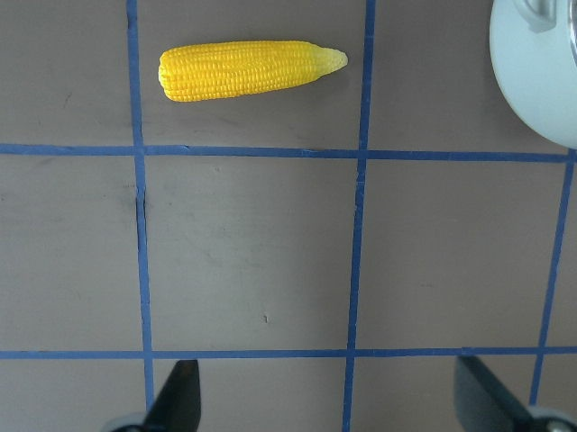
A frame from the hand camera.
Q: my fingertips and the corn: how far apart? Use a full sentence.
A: The gap from the gripper tips to the corn is around 31.0 centimetres.
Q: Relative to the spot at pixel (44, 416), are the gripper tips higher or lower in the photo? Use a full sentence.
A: The gripper tips are higher in the photo.
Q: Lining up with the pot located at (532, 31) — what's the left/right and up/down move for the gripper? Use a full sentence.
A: The sideways and vertical offset from the gripper's axis to the pot is 18.8 centimetres right and 19.1 centimetres up.
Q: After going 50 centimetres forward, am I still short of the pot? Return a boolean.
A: false
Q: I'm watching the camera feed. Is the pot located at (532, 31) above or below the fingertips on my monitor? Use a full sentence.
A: The pot located at (532, 31) appears above the fingertips in the photo.
